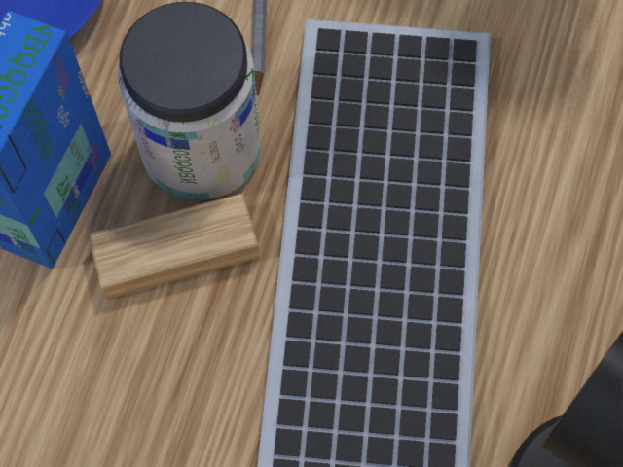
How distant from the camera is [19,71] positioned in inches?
28.26

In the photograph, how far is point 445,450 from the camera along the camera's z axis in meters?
0.788

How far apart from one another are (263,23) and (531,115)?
0.199m

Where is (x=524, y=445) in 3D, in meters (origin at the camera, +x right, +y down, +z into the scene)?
(0.128, 0.128, 0.773)

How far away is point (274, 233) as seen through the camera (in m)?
0.860

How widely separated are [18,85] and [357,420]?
288mm

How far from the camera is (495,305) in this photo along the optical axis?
0.840m

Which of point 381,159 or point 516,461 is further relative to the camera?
point 381,159

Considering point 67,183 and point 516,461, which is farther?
point 67,183

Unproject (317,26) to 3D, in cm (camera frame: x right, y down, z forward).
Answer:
(0.4, -14.5, 90.2)

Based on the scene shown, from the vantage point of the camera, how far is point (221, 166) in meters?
0.822

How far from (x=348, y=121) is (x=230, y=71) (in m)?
0.136

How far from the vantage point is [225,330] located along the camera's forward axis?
2.741 feet

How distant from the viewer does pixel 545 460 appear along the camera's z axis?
2.518 feet

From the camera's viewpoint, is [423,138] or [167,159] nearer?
[167,159]

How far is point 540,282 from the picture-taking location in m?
0.846

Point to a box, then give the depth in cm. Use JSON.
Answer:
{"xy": [44, 139], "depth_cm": 75.4}

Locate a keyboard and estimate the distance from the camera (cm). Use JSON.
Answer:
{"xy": [380, 251], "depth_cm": 84.0}

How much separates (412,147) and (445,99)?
4.3 centimetres
